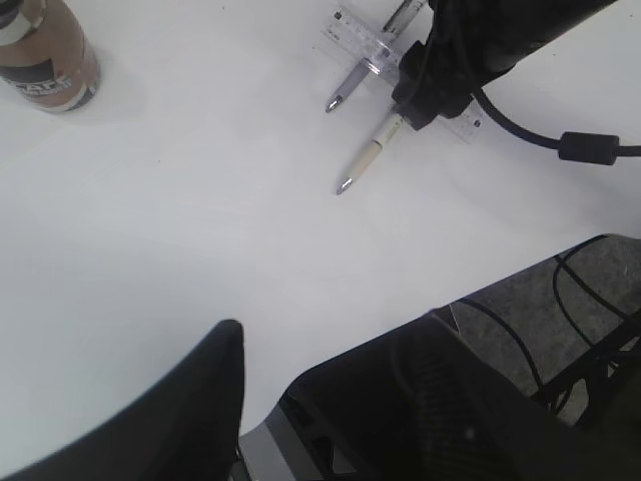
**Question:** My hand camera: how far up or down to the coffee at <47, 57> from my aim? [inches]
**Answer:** up: 2.4 in

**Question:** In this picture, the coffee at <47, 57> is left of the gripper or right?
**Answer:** left

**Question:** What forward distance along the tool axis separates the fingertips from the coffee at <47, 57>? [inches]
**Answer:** ~7.7 in

